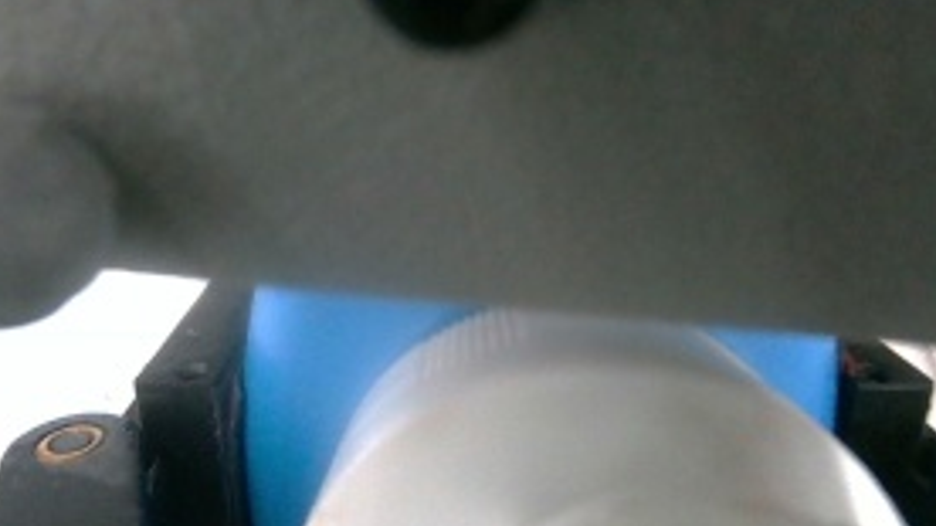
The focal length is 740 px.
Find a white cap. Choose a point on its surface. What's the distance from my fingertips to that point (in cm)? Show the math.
Where the fingertips would meet: pixel (487, 301), depth ≈ 11.4 cm
White cap: pixel (591, 500), depth ≈ 4.7 cm
Ahead = object depth − fingertip depth = 4.7 − 11.4 = -6.7 cm
Right of the fingertips ≈ 0.1 cm
Down from the fingertips ≈ 0.9 cm
Distance = √(ahead² + right² + down²) = √((-6.7)² + 0.1² + 0.9²) = 6.8 cm
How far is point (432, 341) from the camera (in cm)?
6.5
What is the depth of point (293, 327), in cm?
7.0
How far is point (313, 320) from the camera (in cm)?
6.9
